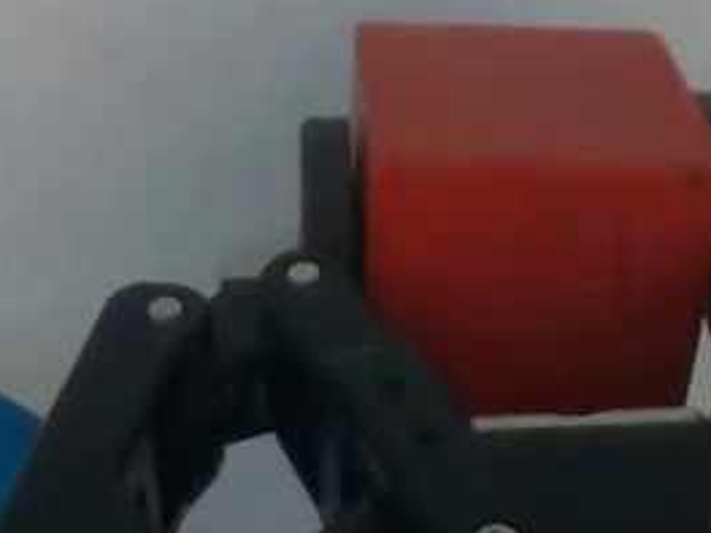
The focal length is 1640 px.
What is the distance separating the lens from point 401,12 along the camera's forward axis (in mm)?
394

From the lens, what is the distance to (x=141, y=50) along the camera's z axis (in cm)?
39.9

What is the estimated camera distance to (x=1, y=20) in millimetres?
395

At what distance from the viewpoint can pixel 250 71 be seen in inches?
15.80

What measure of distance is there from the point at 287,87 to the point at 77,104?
0.05 metres

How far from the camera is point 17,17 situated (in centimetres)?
39.4

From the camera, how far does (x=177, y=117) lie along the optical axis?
0.41m

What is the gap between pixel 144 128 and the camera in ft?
1.34

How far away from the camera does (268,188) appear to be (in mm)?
418

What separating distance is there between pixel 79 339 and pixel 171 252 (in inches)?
1.51

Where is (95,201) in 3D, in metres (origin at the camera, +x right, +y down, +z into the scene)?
(-0.066, -0.016, 0.420)

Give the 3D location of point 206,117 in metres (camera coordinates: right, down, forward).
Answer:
(-0.037, -0.036, 0.408)

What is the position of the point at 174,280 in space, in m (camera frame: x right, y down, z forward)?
(-0.048, 0.004, 0.433)

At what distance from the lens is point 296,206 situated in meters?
0.42
